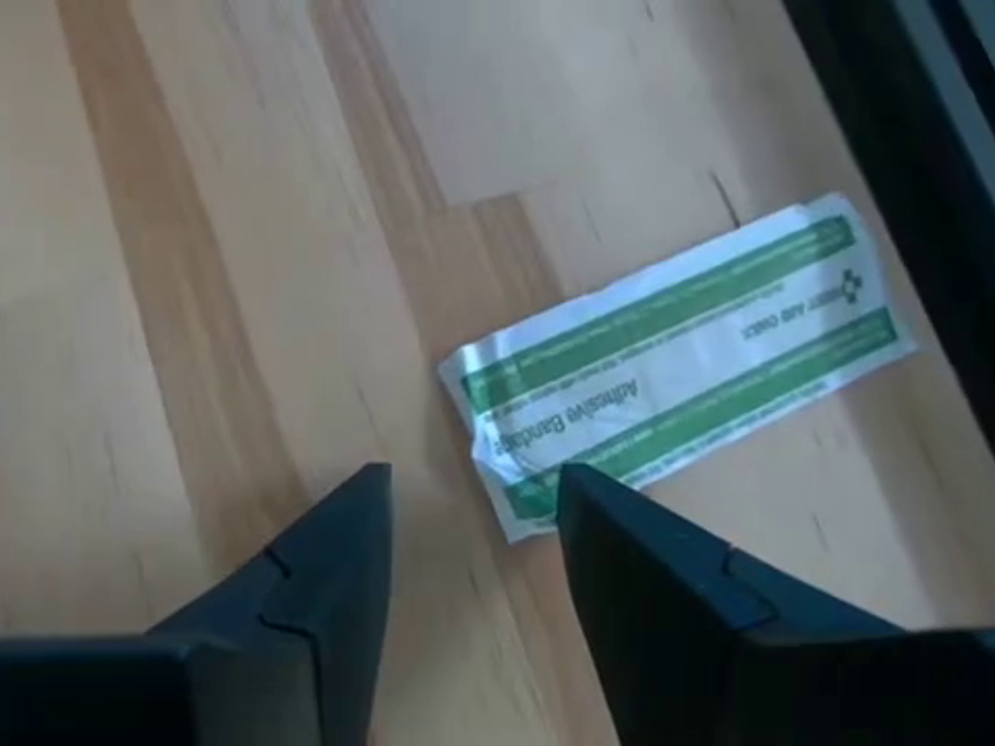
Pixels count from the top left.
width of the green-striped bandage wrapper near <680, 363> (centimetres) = 3.4
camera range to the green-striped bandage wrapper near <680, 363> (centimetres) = 11.6
